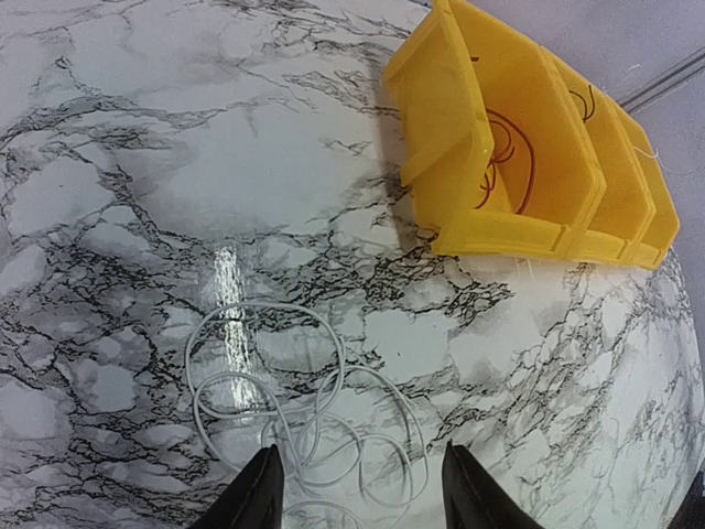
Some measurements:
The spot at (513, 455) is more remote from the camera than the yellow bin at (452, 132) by 3.2 cm.
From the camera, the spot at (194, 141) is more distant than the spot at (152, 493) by 5.4 cm.
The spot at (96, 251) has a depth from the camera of 14.4 cm.
